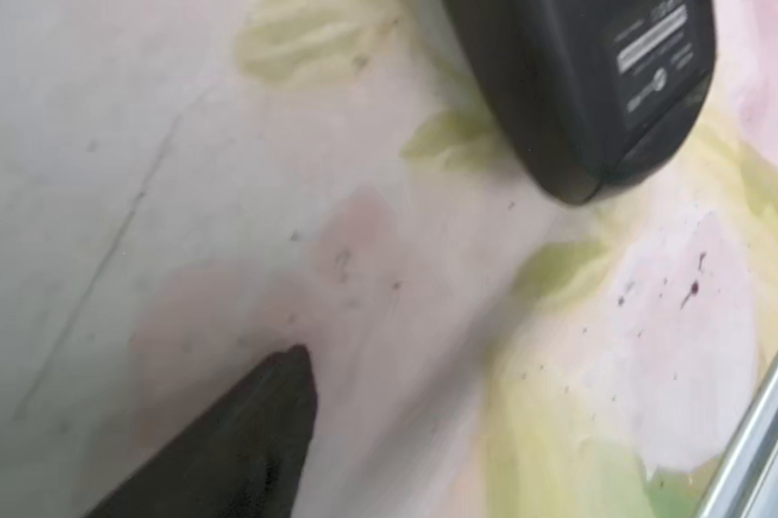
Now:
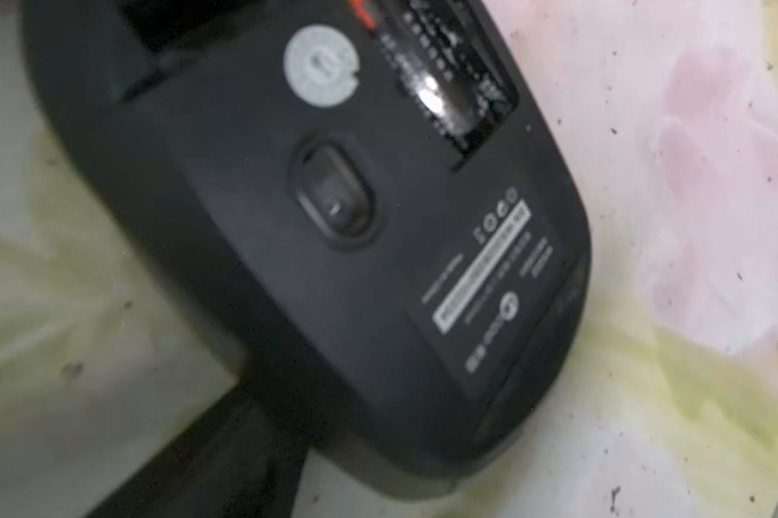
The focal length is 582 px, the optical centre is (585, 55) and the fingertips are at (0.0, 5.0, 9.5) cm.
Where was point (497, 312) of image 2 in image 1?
[652, 79]
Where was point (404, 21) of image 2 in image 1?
out of view
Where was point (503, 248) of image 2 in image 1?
[665, 34]
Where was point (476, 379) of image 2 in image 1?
[631, 118]
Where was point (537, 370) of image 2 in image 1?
[665, 138]
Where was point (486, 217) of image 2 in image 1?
[661, 4]
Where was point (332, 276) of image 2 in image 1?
out of view
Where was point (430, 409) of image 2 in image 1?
[601, 121]
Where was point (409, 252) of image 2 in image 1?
out of view
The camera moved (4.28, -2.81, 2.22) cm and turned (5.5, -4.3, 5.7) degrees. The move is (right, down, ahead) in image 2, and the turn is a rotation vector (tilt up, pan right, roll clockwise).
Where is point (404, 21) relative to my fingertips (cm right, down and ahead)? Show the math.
In image 1: out of view, so can't triangulate
Estimated depth ≈ 8.9 cm
Right of the camera = (x - centre x) · depth / focal length = (404 - 585) · 8.9 / 582 = -2.8 cm
Down from the camera = (y - centre y) · depth / focal length = (21 - 55) · 8.9 / 582 = -0.5 cm
From the fingertips = (right, down, depth) - fingertips = (-2.8, -0.5, 8.9) - (0.0, 5.0, 9.5) = (-2.8, -5.5, -0.6) cm
Is that point where the fingertips would close? no
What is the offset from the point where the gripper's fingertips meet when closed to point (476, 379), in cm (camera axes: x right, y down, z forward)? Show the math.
In image 1: (631, 118)
Lens distortion: small
With the camera's turn undone = (631, 118) rotated by (-5.5, 4.3, -5.7) degrees = (685, 169)
Shift in y = 169 - 379 = -210 px
Pixels from centre = 169 - 55 = 114 px
Depth = (focal length · move down - pixels from centre · move ahead) / shift = (582 · (-2.81) - 114 · 2.22) / (-210) = (-1635.42 - 253.08) / (-210) = -1888.5 / (-210) = 9.0 cm
Right of the camera ≈ -1.7 cm
Down from the camera ≈ 4.7 cm
From the fingertips = (right, down, depth) - fingertips = (-1.7, 4.7, 9.0) - (0.0, 5.0, 9.5) = (-1.7, -0.3, -0.5) cm
Is that point where the fingertips would close? yes
